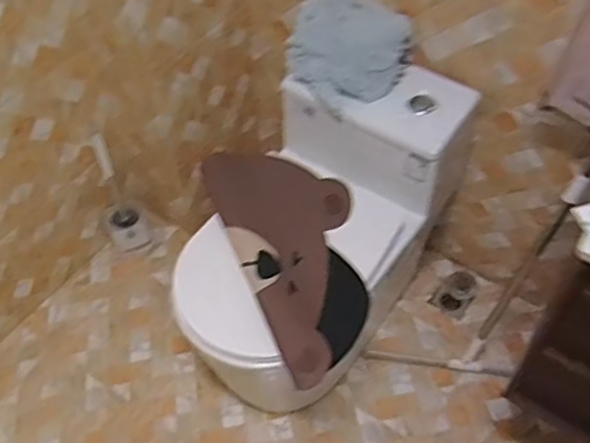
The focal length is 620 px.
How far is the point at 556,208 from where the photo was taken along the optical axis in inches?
53.28

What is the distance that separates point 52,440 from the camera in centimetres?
142.4

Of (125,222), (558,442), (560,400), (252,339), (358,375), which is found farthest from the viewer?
(125,222)

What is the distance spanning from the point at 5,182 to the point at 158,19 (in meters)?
0.51

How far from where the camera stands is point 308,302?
1.16m

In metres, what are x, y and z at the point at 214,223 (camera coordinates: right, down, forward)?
(-0.164, 0.003, 1.264)

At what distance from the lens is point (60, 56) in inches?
54.63

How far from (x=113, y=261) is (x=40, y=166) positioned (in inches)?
14.43

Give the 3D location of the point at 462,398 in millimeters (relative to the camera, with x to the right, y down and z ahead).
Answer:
(400, 424, 1458)

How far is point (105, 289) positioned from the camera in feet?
5.75

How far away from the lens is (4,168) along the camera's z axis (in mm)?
1395

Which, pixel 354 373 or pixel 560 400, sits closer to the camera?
pixel 560 400

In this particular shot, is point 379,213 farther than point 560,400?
Yes

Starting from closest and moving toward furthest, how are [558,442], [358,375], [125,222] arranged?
[558,442] → [358,375] → [125,222]

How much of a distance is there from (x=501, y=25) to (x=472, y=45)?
8.1cm

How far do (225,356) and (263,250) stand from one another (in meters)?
0.22

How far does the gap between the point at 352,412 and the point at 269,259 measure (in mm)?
485

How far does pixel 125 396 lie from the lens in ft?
4.88

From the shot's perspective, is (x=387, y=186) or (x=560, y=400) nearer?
(x=560, y=400)

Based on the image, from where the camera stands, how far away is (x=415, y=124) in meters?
1.26

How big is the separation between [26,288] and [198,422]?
0.58m

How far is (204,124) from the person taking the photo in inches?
61.69

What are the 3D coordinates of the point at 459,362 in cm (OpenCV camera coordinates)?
(40.7, 34.6, 150.0)
